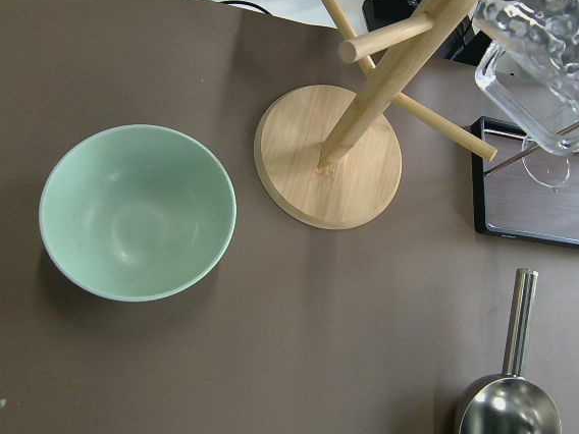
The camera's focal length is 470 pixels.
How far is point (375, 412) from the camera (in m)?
0.402
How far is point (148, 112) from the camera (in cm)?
42.7
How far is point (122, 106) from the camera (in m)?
0.422
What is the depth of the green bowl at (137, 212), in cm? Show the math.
Physical span ≈ 13.2 cm
Edges: (137, 125), (137, 301)
Span in the image = 301 - 125 = 176 px
Distance from the camera = focal length × physical span / span in the image = 470 × 13.2 / 176 = 35.2 cm
